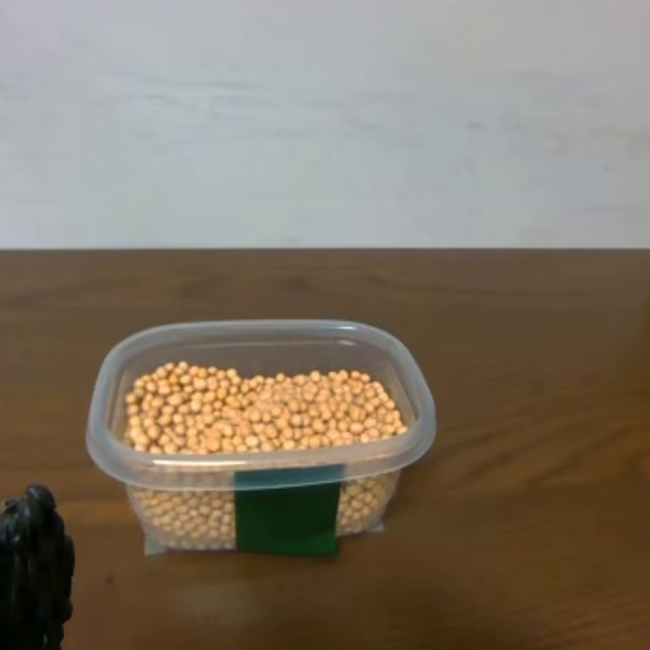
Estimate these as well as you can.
To line up with the green label, the gripper must shift left.
Along where the gripper points, the separation between its tips and the green label is 14.2 cm.
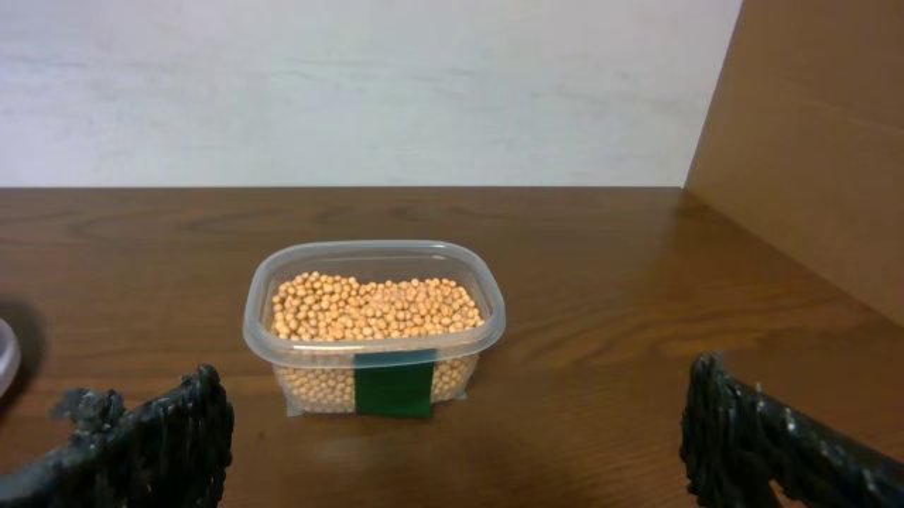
To line up with the green label, the gripper must shift left.
Along where the gripper points, the separation between its tips and the green label is 14.2 cm.
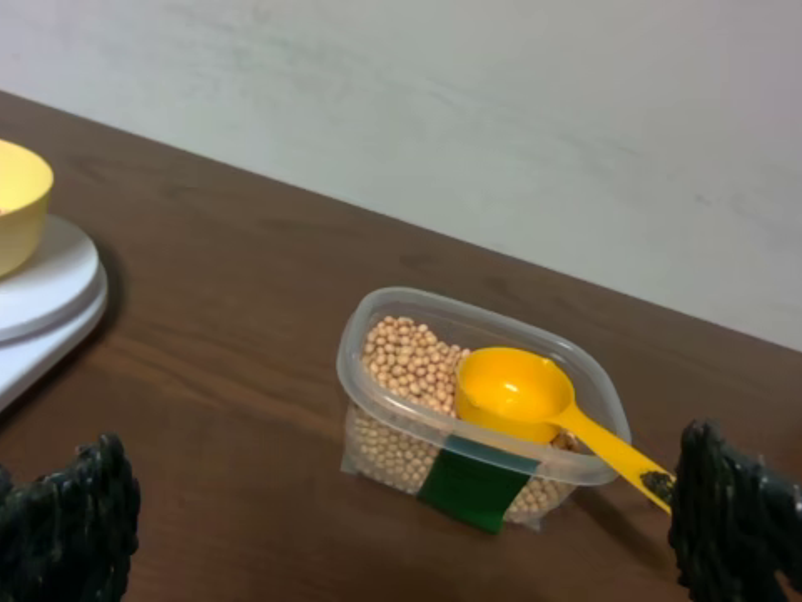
To line up with the yellow scoop at 517,390, the gripper must shift right.
Along where the gripper points, the separation between its tips and the yellow scoop at 517,390 is 18.8 cm.
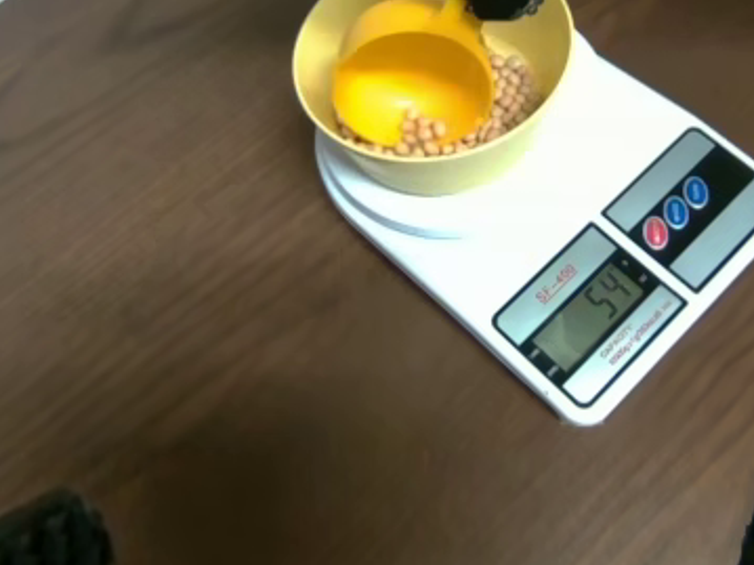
To line up with the white scale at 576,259, the gripper must shift right.
Along where the gripper points, the separation between its tips and the display at 608,297 is 19.6 cm.
